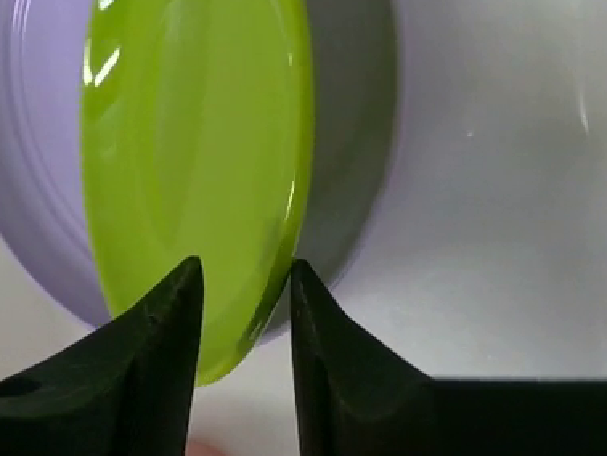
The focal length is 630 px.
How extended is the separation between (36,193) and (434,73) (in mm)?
174

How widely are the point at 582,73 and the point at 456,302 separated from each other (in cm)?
7.7

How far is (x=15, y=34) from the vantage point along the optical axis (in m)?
0.246

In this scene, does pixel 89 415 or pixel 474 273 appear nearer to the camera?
pixel 89 415

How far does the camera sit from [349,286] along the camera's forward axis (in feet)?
0.716

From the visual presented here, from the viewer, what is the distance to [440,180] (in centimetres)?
19.5

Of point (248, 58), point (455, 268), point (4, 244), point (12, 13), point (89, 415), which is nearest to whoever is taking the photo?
point (89, 415)

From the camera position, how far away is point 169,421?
105 mm

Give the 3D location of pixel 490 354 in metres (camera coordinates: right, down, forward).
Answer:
(0.057, 0.039, 0.200)

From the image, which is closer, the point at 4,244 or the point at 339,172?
the point at 339,172

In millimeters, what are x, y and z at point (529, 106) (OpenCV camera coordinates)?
(63, -34, 178)

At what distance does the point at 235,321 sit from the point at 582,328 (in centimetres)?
9.9

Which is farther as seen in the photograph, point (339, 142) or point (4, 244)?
point (4, 244)

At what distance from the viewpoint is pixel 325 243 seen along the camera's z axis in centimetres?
21.4

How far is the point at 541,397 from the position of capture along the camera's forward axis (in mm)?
35

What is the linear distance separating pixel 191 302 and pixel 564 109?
0.115m

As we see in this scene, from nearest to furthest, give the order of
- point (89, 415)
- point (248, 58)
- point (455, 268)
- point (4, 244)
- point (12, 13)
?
point (89, 415) < point (248, 58) < point (455, 268) < point (12, 13) < point (4, 244)

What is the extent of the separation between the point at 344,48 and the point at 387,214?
54 mm

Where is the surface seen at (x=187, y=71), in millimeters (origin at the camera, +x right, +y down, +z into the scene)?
(-38, -51, 200)

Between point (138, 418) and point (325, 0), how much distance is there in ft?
0.489

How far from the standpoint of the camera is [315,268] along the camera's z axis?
0.217 metres

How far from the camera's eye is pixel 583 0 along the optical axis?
0.164 meters

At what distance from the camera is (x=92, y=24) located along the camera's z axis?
21.3 cm
